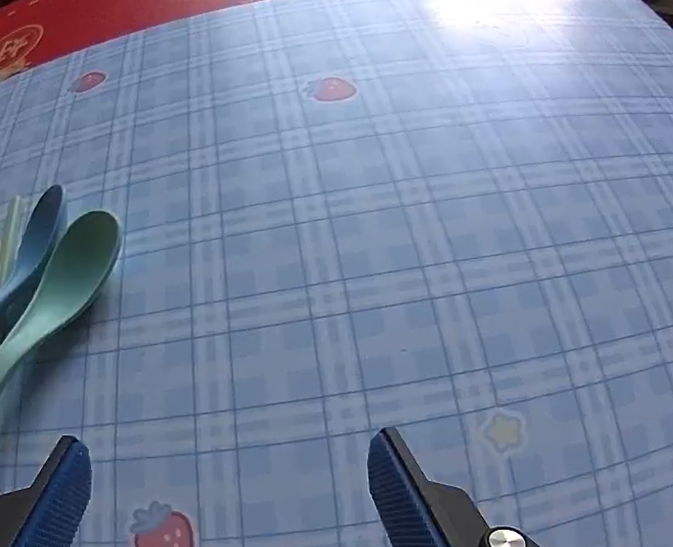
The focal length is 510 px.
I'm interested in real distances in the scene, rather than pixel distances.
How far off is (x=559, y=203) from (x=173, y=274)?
7.48 inches

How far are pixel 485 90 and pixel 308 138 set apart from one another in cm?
11.3

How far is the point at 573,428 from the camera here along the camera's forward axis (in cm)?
17.8

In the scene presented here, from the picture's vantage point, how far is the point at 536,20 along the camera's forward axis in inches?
12.88

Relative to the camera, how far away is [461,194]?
240 mm

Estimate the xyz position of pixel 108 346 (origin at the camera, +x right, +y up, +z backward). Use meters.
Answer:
(-0.100, -0.032, -0.206)

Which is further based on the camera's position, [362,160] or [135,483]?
[362,160]

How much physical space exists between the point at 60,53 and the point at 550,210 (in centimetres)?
38.5

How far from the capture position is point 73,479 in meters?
0.09

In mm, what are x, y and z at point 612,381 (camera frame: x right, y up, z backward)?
(118, -40, -187)

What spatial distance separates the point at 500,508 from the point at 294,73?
0.26 metres

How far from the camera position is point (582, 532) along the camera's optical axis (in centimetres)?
15.7

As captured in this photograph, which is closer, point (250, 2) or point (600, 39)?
point (600, 39)

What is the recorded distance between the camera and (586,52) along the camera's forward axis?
0.31m

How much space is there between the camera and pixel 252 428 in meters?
0.18

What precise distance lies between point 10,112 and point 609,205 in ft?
1.32

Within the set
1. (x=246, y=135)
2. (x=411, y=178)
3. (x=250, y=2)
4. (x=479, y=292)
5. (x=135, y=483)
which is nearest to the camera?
(x=135, y=483)

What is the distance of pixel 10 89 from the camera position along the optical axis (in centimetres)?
33.6

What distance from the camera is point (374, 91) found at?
0.28m

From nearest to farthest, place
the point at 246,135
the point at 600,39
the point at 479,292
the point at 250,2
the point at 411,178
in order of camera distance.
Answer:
the point at 479,292, the point at 411,178, the point at 246,135, the point at 600,39, the point at 250,2

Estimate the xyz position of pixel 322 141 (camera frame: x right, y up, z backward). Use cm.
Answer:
(-0.5, 7.0, -26.4)

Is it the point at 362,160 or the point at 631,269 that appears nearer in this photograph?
the point at 631,269

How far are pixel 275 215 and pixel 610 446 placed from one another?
18.0cm
